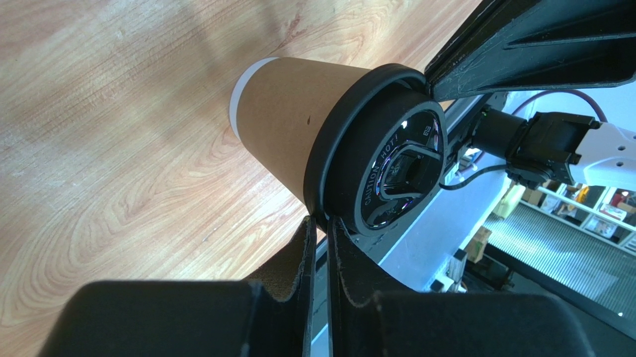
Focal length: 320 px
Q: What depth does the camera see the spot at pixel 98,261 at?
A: Roughly 17.5 centimetres.
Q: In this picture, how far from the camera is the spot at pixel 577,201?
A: Roughly 381.8 centimetres.
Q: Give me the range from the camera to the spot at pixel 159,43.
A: Roughly 14.9 centimetres.
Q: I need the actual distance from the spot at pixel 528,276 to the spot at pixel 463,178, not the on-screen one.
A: Roughly 410.7 centimetres.
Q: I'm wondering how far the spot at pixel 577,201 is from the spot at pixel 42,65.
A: Roughly 486.6 centimetres.
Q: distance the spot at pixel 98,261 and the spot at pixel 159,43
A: Roughly 12.1 centimetres.
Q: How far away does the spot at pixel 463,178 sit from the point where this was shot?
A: Roughly 58.1 centimetres.
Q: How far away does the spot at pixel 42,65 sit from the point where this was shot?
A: Roughly 12.4 centimetres.
